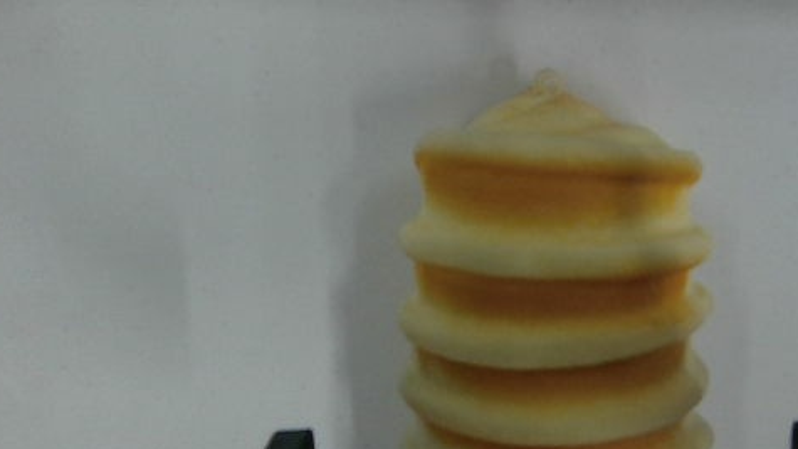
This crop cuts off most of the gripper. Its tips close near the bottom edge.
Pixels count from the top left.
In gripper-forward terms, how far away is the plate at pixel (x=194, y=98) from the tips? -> Around 2.1 centimeters.
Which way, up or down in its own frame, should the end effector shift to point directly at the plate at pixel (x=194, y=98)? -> Up.
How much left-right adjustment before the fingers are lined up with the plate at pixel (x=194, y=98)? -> 7.8 centimeters left.
